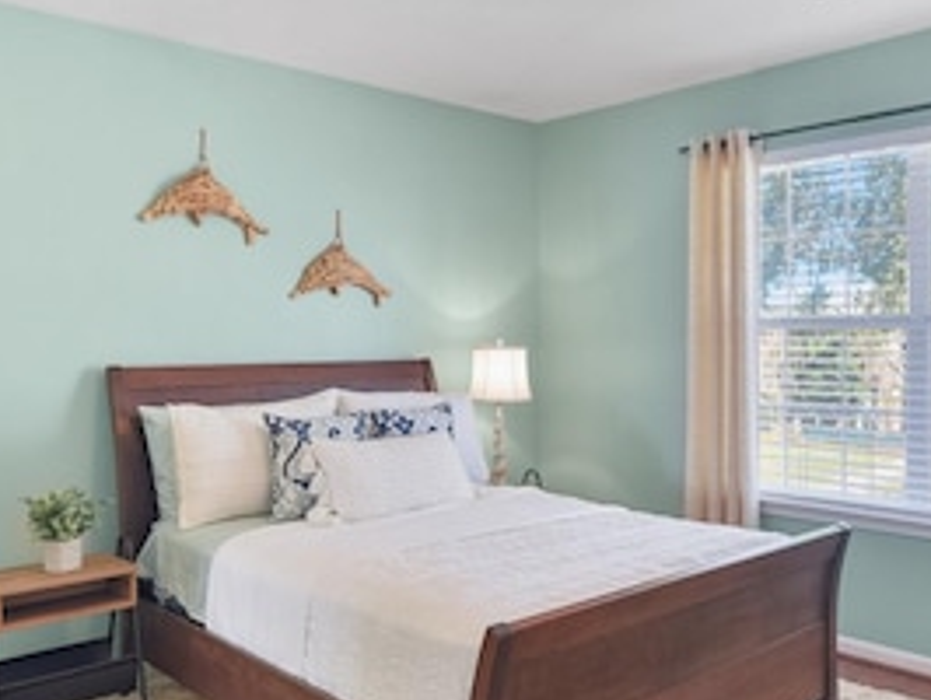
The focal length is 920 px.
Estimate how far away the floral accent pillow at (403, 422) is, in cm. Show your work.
Edges: (366, 421), (453, 416)
Real span ≈ 35.7 cm
Span in pixels = sqrt((453 - 366)^2 + (421 - 416)^2) = 87 px
Distance = focal length * real span / span in pixels = 920 * 35.7 / 87 = 377.5 cm
